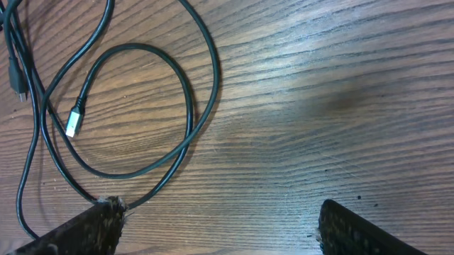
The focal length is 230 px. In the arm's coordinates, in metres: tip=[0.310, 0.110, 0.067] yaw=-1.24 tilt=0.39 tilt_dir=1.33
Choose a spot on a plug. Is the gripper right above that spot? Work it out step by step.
Plug: pixel (16, 74)
Where the gripper would land: (260, 152)
Offset right in the image ≈ -0.251 m
Offset up in the image ≈ 0.055 m
Image right, in the arm's axes = (cos(yaw), sin(yaw)) = (cos(-1.24), sin(-1.24)) = (0.325, -0.946)
Image up, in the arm's axes = (-sin(yaw), cos(yaw)) = (0.946, 0.325)
Move = offset right * image right + offset up * image up = -0.251 * (0.325, -0.946) + 0.055 * (0.946, 0.325) = (-0.030, 0.255) m
New position = tip + move = (0.310, 0.110) + (-0.030, 0.255) = (0.280, 0.365) m
Distance to move = sqrt((-0.030)^2 + 0.255^2) = 0.257 m
Lined up (within 0.02 m)? 0.257 >= 0.02, so no
